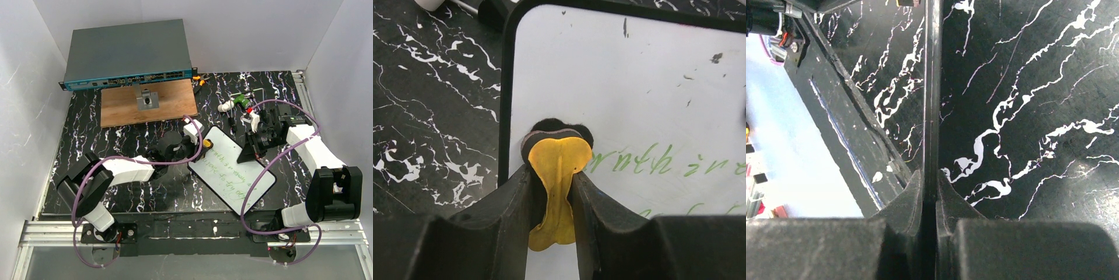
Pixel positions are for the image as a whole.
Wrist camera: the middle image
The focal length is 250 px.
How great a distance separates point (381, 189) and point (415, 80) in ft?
0.378

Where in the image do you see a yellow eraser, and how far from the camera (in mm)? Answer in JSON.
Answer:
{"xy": [560, 153], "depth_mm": 123}

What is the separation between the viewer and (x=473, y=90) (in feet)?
0.889

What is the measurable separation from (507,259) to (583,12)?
108 mm

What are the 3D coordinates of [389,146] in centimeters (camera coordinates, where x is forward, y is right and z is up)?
(23.3, -16.1, -0.6)

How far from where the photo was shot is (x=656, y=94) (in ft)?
0.476

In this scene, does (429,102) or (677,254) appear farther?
(429,102)

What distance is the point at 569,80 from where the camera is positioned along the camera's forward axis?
0.429 feet

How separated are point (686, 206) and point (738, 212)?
0.166 feet

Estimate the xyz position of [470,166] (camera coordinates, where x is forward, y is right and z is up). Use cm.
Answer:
(24.1, -8.6, -2.6)

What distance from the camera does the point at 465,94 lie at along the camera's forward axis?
26.7cm

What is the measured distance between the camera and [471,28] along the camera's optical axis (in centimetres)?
30.0

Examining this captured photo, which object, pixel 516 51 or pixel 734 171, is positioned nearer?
pixel 516 51

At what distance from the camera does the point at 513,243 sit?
0.082 m

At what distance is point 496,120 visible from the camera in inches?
10.39

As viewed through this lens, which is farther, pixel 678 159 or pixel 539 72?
pixel 678 159

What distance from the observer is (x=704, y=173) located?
0.583 feet

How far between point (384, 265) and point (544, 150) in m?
0.094
